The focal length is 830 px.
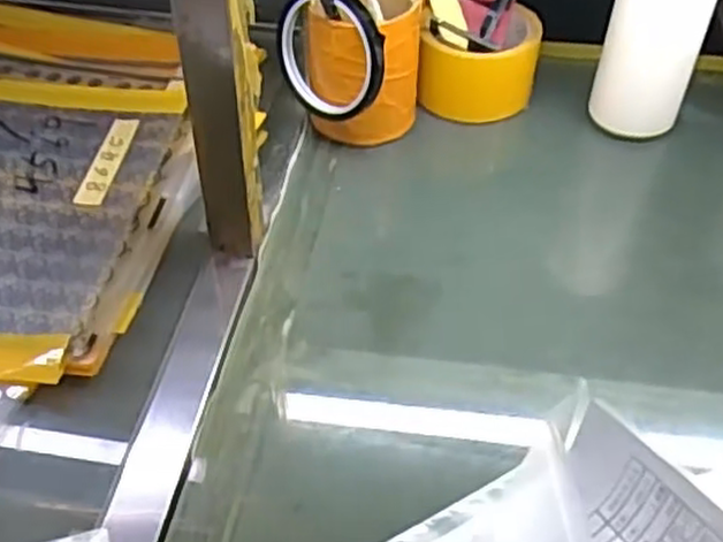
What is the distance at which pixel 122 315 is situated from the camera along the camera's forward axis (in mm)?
502

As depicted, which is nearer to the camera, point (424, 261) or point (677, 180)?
point (424, 261)

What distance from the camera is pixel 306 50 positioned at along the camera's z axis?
0.600 m

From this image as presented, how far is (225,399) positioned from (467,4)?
0.357 meters

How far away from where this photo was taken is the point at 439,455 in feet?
1.485

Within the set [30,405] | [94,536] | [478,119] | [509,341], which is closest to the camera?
[94,536]

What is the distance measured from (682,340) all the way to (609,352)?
0.045 metres

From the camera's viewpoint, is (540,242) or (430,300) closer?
(430,300)

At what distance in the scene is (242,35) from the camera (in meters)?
0.435

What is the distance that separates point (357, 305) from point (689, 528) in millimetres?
229

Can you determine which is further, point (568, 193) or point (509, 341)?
point (568, 193)

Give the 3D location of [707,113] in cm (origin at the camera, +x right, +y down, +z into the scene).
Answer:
(26.7, -12.2, 64.7)

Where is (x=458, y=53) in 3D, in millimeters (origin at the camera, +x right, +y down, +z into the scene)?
(72, -161, 615)

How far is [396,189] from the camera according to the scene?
617mm

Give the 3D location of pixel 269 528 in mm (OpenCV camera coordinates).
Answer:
(-46, 131, 423)

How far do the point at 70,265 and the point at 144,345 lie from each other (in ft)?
0.261

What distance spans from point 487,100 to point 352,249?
176 mm

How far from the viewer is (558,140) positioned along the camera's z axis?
675mm

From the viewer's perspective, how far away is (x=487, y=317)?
521 mm

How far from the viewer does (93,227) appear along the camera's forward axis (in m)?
0.547

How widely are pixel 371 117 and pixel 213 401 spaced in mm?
246

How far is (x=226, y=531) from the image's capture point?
0.420m

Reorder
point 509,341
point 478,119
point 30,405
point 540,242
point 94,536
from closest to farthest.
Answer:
point 94,536 < point 30,405 < point 509,341 < point 540,242 < point 478,119
